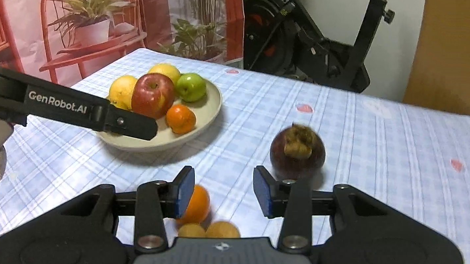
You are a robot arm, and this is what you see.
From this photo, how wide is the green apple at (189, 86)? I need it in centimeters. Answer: ~4.3 centimeters
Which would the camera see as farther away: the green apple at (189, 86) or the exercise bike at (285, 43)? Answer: The exercise bike
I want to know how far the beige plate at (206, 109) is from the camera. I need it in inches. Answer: ~14.5 inches
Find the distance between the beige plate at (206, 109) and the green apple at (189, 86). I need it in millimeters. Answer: ~43 millimeters
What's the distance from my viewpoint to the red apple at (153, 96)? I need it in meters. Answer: ~0.314 meters
